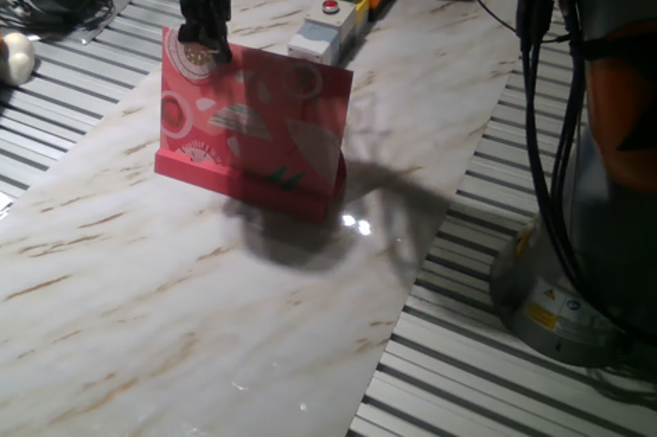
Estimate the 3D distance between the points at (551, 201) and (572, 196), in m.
0.025
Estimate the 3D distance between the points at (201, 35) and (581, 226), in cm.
47.1
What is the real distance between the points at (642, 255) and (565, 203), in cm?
8.9
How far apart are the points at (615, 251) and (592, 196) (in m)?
0.060
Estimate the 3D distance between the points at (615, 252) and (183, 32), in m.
0.528
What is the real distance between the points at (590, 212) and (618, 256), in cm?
5.2
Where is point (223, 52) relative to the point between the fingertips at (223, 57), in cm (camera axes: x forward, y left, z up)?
-2.3, -0.3, 0.2
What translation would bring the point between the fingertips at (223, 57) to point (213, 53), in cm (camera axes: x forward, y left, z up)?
-2.7, 0.9, 0.0
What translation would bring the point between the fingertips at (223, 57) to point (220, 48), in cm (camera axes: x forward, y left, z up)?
-2.9, 0.0, 0.7
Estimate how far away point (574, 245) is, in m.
0.681
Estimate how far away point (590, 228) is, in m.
0.669
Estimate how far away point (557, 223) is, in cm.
69.5
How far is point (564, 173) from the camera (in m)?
0.701
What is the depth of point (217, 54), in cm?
81.7
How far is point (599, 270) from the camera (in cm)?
67.6
